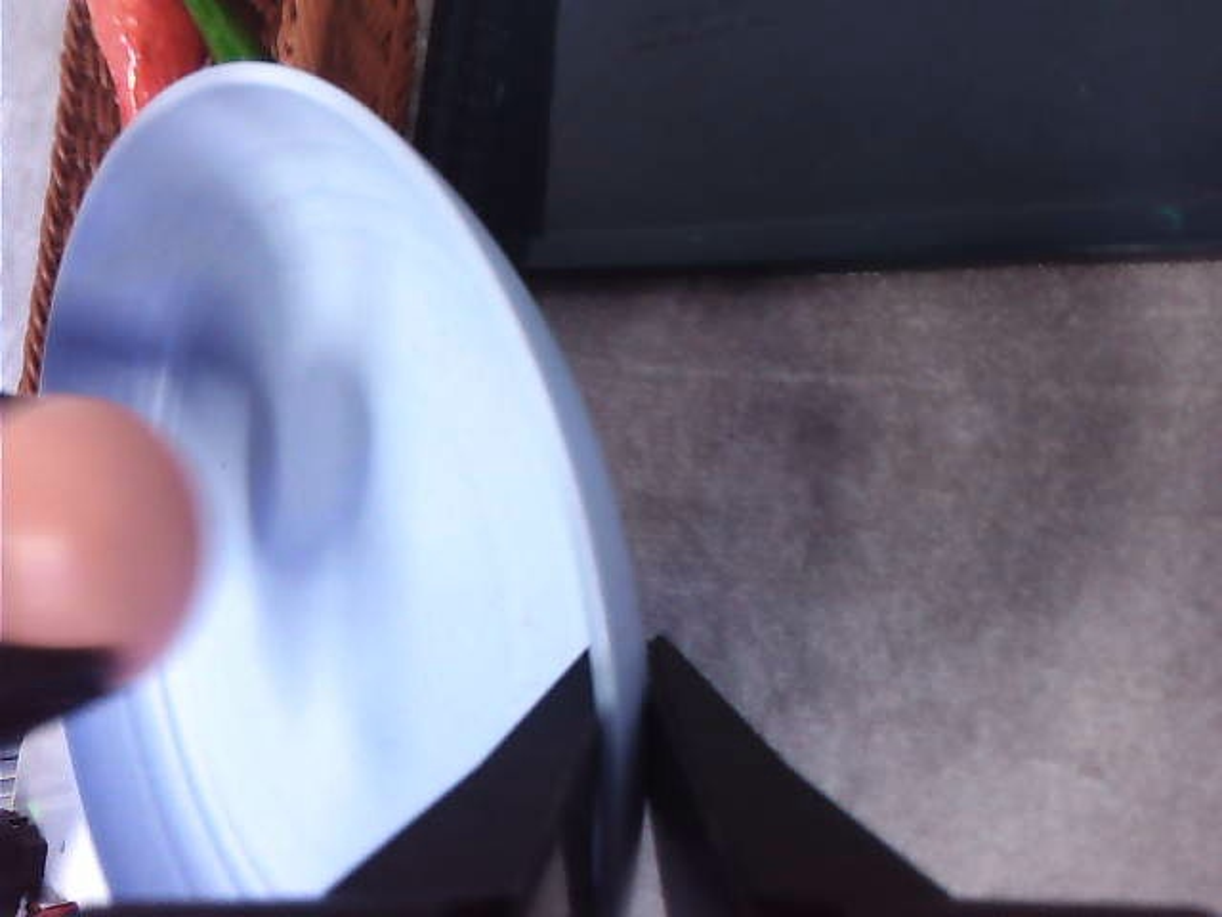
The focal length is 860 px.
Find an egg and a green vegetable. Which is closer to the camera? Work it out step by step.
Egg: at (100, 520), depth ~ 16.0 cm
Green vegetable: at (226, 37), depth ~ 33.9 cm
Depths: 16.0 < 33.9
Closer to the camera: egg
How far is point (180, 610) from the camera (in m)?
0.173
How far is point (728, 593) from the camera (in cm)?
22.3
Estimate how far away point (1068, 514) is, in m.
0.176
